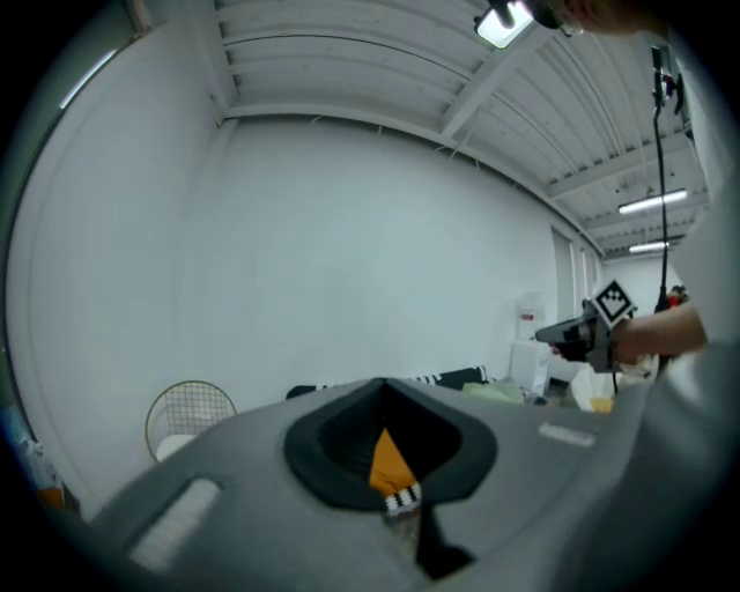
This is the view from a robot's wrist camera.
Of the two, the point at (466, 143) and the point at (505, 392), the one nearest the camera is the point at (505, 392).
Along the camera's viewing axis, the point at (287, 231) is 1.086 m out.
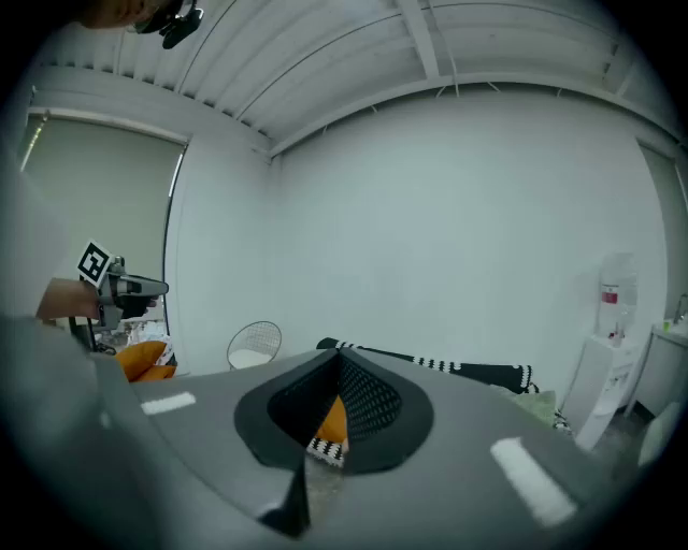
Of the two, the point at (247, 360) and the point at (197, 316), the one nearest the camera is the point at (197, 316).
Along the camera's viewing axis, the point at (200, 265) is 1.186 m out.
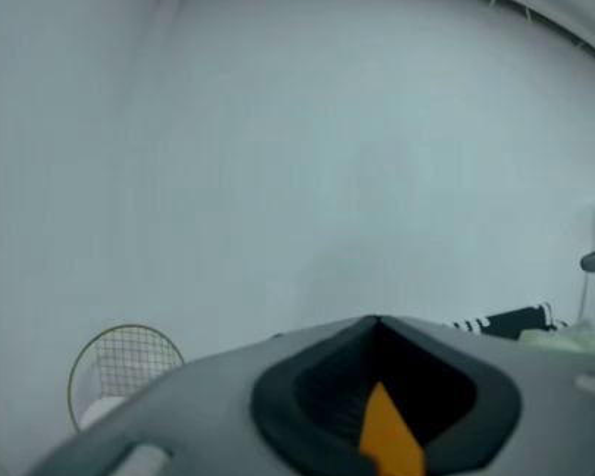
Along the camera's viewing axis, the point at (463, 146) is 0.830 m out.
